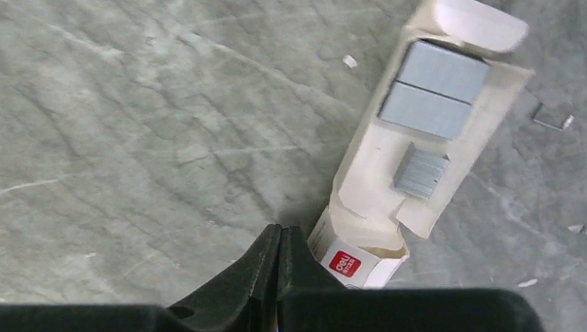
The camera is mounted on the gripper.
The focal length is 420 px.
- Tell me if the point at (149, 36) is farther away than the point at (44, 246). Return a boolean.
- false
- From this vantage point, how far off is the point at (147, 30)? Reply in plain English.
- It's about 4.7 inches away.
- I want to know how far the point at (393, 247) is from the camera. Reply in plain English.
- Close to 5.7 inches.
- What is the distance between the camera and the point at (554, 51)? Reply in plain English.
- Estimated at 5.1 inches.
